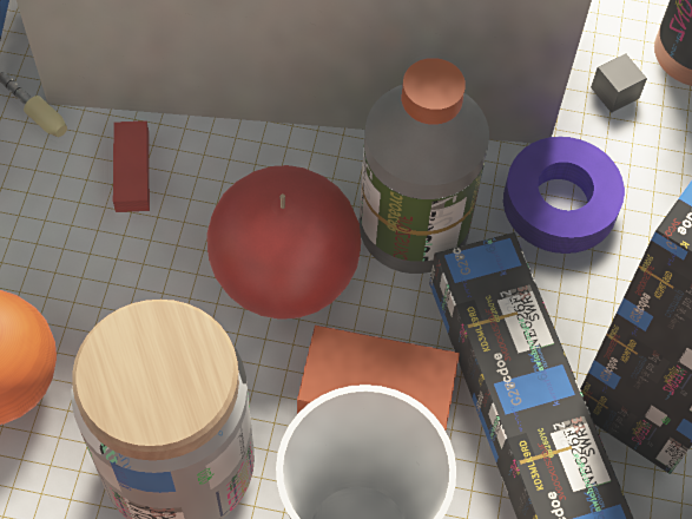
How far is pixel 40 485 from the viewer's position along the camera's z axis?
68.1 cm

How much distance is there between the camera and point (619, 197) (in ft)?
2.454

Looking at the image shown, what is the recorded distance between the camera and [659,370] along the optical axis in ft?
2.024

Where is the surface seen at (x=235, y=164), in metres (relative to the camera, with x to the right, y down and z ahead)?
(-0.065, -0.055, 0.774)

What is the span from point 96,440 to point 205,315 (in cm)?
7.3

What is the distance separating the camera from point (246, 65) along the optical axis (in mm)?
741

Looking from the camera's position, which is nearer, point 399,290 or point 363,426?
point 363,426

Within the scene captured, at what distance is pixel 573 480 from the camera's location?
25.58 inches

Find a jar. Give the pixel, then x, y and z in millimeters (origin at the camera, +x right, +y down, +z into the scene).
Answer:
(165, 415), at (-78, 67, 572)

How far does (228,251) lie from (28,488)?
159 mm

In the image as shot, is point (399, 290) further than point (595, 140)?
No

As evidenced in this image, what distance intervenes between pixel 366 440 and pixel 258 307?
98mm

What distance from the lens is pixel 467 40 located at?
0.705 m

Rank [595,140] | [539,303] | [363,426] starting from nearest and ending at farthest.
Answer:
1. [363,426]
2. [539,303]
3. [595,140]

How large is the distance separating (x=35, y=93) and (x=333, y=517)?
0.316m

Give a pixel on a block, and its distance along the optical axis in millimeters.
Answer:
[131, 166], 757 millimeters

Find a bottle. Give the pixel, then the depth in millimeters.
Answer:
(421, 168), 654 millimeters

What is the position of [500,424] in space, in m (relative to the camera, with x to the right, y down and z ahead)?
(0.077, 0.082, 0.663)

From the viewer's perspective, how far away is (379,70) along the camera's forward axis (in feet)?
2.410

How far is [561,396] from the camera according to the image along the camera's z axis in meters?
0.670
